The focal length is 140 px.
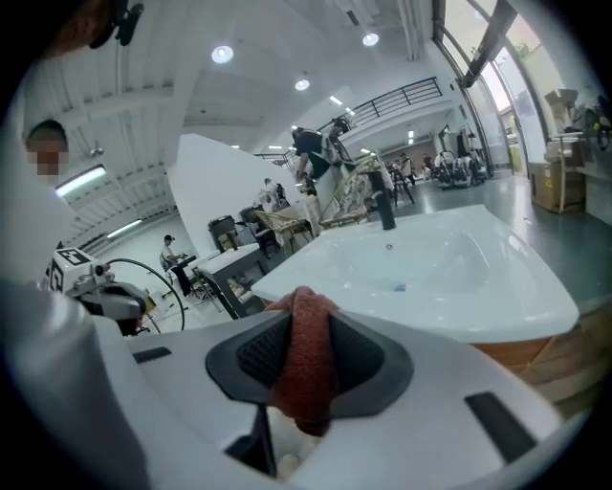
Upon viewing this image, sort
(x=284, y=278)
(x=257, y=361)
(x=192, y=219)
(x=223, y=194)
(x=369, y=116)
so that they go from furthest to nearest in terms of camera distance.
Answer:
(x=369, y=116), (x=223, y=194), (x=192, y=219), (x=284, y=278), (x=257, y=361)

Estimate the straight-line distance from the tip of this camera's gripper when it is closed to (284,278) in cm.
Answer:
28.4

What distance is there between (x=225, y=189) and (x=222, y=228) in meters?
1.206

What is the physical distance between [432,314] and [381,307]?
0.223 ft

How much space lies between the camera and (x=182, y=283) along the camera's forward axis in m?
2.701

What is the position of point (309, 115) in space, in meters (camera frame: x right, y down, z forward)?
(-0.022, -4.757, 4.424)

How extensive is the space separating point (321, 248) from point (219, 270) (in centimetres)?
73.5

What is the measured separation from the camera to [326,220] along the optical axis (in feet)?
2.835

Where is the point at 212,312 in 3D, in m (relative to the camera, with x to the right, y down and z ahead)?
(-1.502, 1.101, 1.851)

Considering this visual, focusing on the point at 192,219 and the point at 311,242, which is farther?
the point at 192,219

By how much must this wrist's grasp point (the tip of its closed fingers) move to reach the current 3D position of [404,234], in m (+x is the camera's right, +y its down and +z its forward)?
(0.276, -0.071, 0.259)

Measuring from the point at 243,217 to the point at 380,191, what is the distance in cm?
326.7

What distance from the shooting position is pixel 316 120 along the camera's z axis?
15.383 feet

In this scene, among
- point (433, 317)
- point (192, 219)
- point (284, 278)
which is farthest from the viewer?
point (192, 219)

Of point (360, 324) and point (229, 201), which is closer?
point (360, 324)

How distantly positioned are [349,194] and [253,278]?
1.190 meters

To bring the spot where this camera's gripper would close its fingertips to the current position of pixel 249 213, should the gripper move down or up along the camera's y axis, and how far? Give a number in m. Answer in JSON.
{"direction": "up", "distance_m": 0.673}

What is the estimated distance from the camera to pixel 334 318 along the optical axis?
0.095m

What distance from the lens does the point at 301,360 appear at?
0.090 m

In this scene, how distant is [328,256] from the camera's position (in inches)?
17.25

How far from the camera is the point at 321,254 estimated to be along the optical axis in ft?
1.530

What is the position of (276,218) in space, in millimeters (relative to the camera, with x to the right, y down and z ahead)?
(-417, -286, 1778)

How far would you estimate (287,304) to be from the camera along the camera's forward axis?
107 mm

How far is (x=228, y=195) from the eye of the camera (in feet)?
10.404

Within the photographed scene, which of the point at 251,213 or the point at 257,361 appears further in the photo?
the point at 251,213

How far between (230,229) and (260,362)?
3034mm

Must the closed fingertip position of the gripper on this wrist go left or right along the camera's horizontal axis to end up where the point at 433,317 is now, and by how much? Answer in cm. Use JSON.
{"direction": "right", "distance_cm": 15.2}
